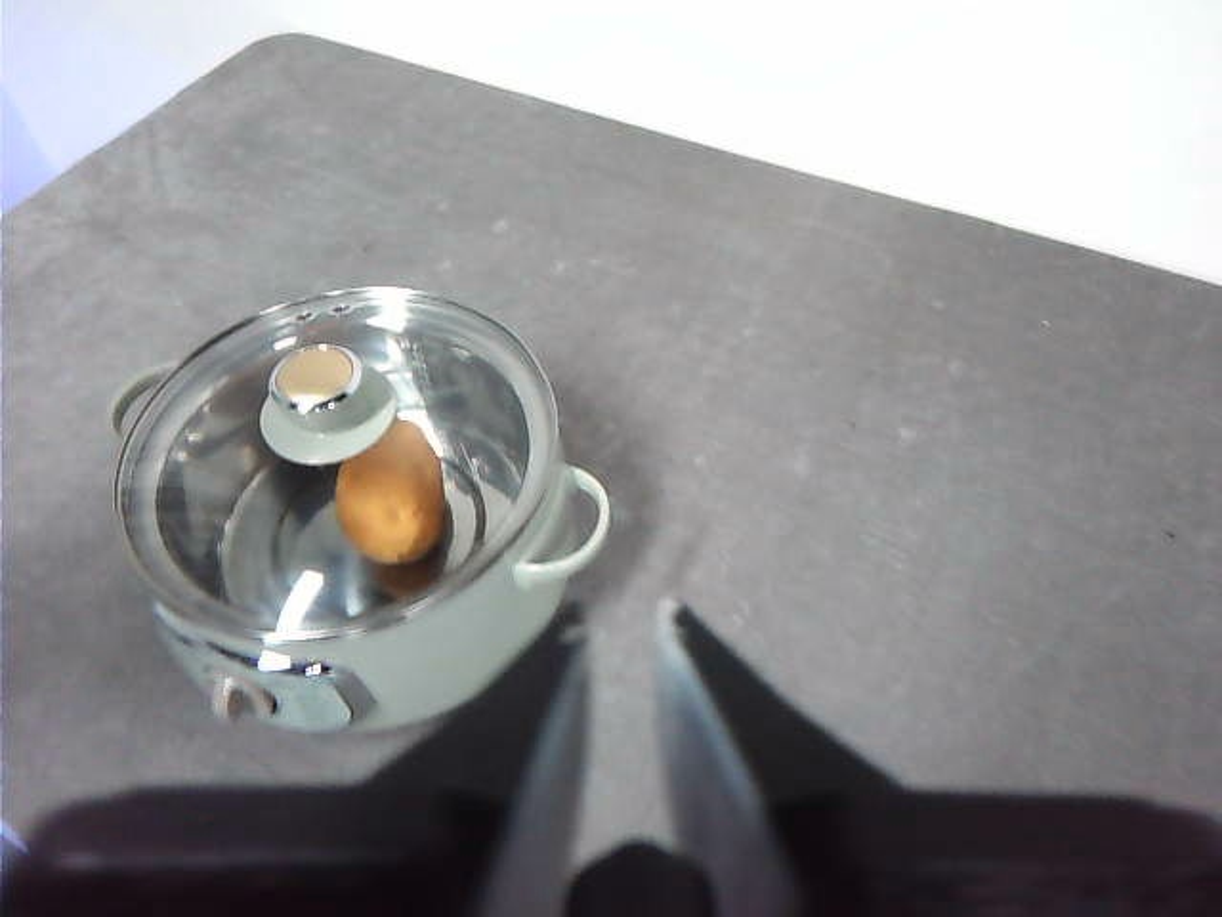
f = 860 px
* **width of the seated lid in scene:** 9 inches
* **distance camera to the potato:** 20 inches
